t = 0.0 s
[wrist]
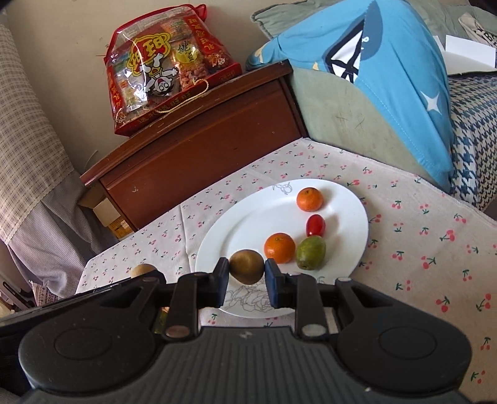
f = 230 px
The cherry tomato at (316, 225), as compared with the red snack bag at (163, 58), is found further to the right in the image.
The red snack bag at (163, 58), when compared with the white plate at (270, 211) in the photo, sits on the left.
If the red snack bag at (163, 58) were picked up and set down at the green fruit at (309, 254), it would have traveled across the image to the right.
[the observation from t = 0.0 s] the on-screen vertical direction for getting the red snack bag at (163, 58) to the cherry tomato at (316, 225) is down
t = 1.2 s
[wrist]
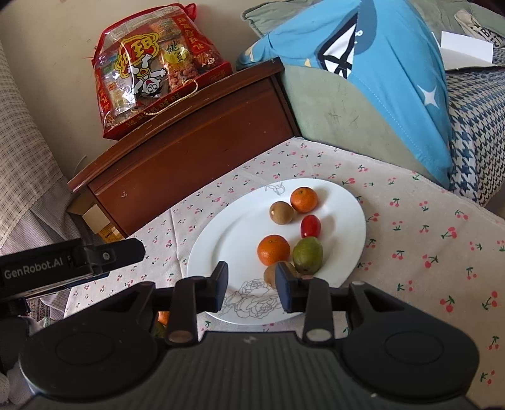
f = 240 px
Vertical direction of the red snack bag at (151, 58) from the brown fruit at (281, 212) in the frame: up
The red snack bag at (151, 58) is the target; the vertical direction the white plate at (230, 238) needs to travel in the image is up.
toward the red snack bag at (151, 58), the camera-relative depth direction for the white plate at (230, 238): farther
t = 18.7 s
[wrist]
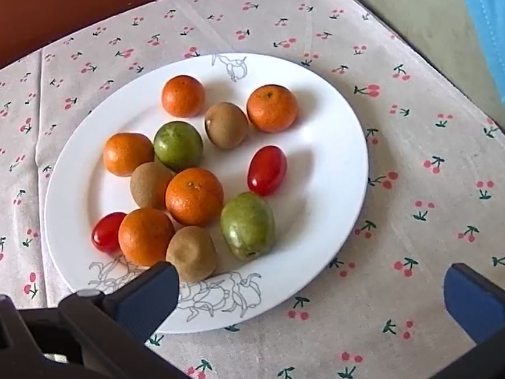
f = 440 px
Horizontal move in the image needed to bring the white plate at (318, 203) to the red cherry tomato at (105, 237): left.
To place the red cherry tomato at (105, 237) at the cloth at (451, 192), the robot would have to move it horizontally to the right in the image.
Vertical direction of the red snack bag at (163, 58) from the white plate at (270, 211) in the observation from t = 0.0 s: up
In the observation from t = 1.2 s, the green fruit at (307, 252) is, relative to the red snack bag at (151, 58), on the right.
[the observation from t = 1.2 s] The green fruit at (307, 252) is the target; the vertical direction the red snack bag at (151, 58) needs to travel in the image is down.
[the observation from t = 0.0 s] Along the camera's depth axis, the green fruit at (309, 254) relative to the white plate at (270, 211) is closer.
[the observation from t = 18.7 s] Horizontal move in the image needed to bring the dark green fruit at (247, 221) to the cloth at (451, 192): right.
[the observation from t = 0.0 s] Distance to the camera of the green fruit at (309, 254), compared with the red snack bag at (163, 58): closer.
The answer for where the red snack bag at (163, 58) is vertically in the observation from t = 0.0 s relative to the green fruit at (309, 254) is up.
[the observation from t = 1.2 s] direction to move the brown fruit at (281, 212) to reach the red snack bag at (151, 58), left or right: left
